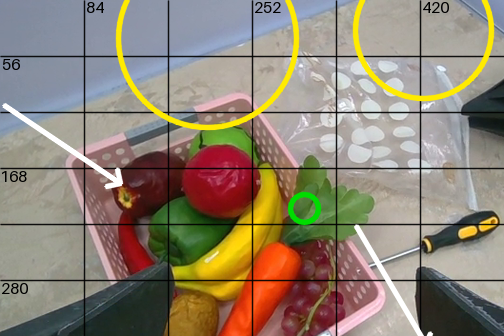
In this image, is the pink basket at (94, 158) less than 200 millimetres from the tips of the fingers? no
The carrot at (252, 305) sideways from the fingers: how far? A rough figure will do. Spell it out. forty-nine millimetres to the left
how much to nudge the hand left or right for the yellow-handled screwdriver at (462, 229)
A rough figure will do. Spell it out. one hundred eighty-four millimetres to the right
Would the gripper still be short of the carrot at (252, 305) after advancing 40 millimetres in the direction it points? yes
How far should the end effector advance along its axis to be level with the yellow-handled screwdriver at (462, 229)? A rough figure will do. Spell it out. two hundred twenty-five millimetres
